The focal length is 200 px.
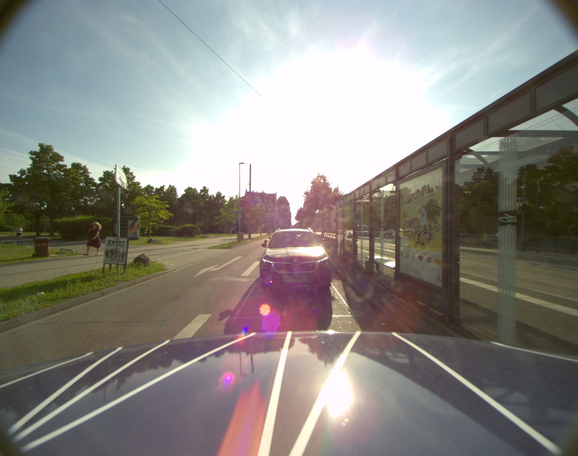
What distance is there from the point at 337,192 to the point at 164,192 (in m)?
50.0

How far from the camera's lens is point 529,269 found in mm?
8836

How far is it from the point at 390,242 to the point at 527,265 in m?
13.4

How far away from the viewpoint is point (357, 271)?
22.0ft

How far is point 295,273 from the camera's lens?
438 centimetres

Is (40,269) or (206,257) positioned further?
(206,257)

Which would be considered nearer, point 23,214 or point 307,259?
point 307,259

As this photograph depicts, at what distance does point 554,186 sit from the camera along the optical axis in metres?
22.2

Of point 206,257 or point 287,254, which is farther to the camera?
point 206,257

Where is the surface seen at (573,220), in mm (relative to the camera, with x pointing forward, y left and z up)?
(18036, -25201, 842)

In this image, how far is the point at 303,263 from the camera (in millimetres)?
4536

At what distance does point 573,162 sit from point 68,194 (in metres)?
47.7

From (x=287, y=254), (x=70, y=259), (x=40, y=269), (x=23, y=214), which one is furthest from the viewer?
(x=23, y=214)

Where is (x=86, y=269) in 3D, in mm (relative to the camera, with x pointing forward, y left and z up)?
(7782, 7792, -1507)

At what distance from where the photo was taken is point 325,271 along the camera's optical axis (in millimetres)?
4742

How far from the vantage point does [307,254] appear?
207 inches

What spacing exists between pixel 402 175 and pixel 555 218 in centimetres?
2857

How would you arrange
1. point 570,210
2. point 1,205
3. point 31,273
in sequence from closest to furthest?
point 31,273
point 1,205
point 570,210

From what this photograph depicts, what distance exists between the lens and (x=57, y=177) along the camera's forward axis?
3130cm

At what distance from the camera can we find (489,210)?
22.6m

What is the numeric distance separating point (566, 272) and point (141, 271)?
54.1 feet

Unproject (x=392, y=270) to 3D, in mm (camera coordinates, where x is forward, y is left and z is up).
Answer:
(4793, -2418, -960)

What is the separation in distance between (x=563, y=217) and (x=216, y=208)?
199ft
